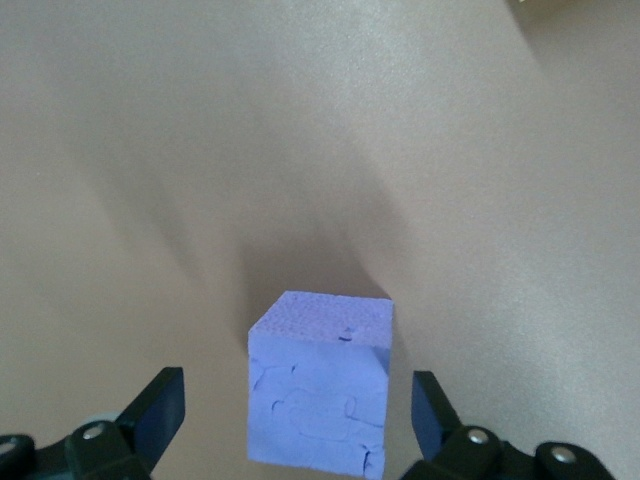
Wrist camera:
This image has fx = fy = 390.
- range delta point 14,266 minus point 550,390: 5 centimeters
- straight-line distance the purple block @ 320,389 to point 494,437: 7 centimeters
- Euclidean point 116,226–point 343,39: 17 centimeters
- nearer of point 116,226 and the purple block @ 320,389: the purple block @ 320,389
